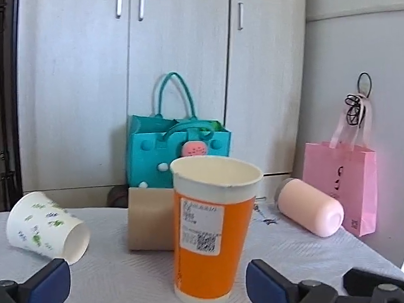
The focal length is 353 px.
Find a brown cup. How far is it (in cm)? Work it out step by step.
Pixel: (151, 222)
Endpoints: (150, 188), (150, 251)
Apparent span = 251 - 188 = 63 px
Physical span: about 7.6 cm
Depth = focal length * physical span / apparent span = 353 * 7.6 / 63 = 42.6 cm
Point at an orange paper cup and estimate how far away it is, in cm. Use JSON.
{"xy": [214, 229], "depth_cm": 29.7}
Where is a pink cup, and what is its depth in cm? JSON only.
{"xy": [311, 206], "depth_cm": 49.0}
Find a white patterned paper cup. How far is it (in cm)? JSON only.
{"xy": [47, 232], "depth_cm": 37.8}
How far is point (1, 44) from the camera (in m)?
1.11
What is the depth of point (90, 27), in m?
1.00
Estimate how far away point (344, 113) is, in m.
1.03
